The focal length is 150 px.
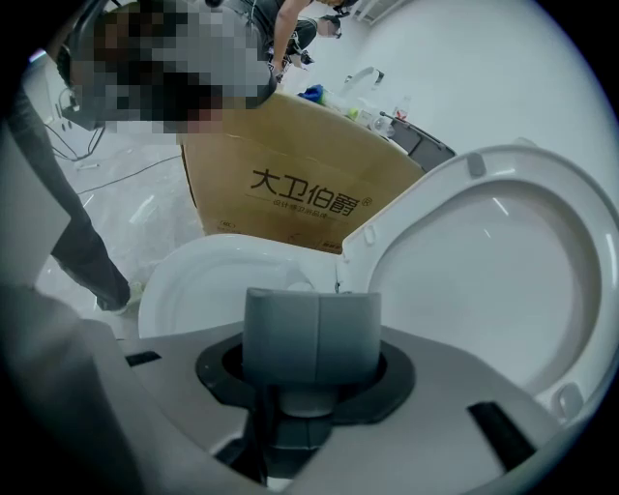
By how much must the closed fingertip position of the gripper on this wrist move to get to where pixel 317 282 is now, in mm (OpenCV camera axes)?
(29, 33, 220)

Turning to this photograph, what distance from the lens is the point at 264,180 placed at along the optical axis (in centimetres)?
39.8

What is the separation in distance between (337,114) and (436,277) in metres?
0.351

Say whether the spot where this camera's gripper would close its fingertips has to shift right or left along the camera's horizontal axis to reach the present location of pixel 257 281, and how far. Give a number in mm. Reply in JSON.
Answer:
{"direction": "left", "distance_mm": 123}

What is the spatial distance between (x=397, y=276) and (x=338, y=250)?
493mm

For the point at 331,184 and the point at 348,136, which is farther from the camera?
the point at 331,184

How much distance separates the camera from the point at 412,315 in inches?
6.33

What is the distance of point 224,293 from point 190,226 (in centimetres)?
57.2

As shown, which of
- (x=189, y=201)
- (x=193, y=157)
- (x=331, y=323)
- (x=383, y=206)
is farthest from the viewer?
(x=189, y=201)

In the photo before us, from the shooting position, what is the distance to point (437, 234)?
0.159 metres

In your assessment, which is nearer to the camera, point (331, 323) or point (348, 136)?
point (331, 323)

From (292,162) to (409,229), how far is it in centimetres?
31.8

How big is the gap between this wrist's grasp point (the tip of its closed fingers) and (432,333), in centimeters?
16.8

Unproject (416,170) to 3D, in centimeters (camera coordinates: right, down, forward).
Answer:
(31.0, -21.3, 33.6)

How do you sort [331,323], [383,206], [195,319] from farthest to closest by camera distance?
[383,206], [195,319], [331,323]

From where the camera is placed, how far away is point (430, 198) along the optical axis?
16.6 cm

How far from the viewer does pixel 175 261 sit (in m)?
0.236

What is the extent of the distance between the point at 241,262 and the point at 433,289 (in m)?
0.369

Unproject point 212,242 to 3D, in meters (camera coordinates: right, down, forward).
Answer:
(-0.205, -0.006, 0.282)

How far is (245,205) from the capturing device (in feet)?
1.550

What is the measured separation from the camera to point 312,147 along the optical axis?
32.0cm

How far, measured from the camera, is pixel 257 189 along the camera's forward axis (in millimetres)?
421

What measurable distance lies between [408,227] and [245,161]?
40.8cm

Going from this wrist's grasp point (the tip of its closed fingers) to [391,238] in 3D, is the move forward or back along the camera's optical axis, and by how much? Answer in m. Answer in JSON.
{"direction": "forward", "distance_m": 0.110}

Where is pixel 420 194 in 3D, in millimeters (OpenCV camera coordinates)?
(170, -76, 183)

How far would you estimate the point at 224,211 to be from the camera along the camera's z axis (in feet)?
1.612

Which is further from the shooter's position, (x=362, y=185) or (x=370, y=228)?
(x=362, y=185)
